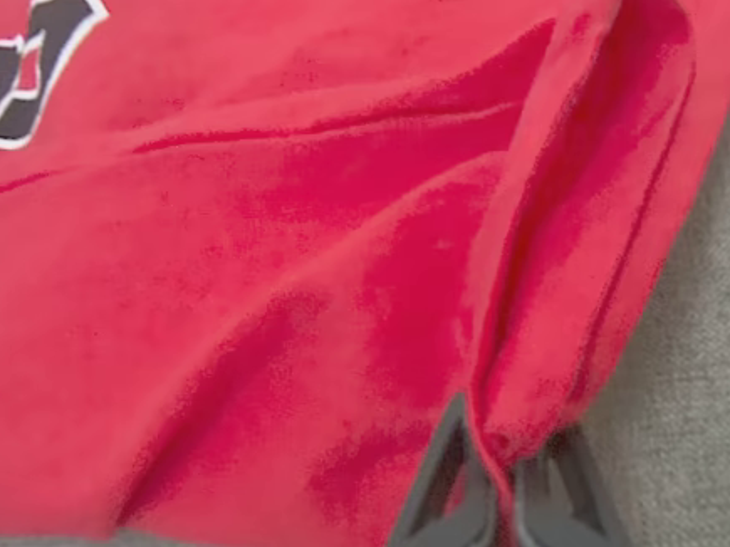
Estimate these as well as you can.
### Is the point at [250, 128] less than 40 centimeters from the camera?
Yes

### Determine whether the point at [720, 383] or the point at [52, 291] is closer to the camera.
The point at [720, 383]

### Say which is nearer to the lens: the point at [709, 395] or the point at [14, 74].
The point at [709, 395]

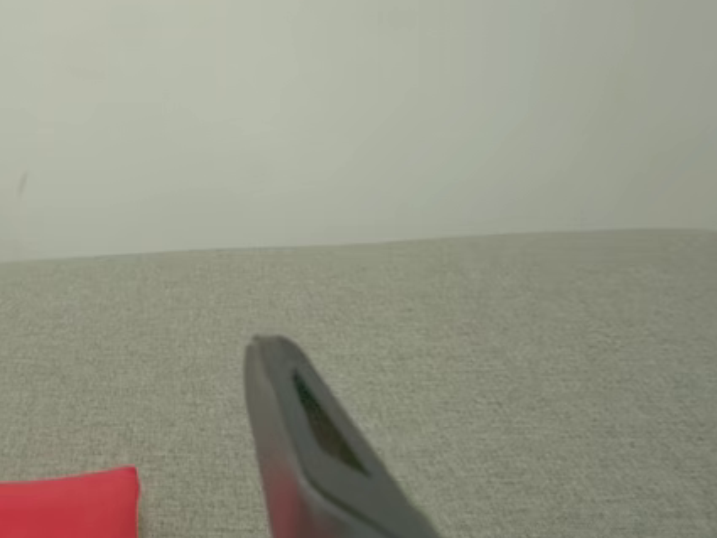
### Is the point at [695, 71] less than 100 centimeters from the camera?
Yes

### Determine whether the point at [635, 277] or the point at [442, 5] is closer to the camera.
The point at [635, 277]

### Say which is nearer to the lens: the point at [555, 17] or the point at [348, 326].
The point at [348, 326]

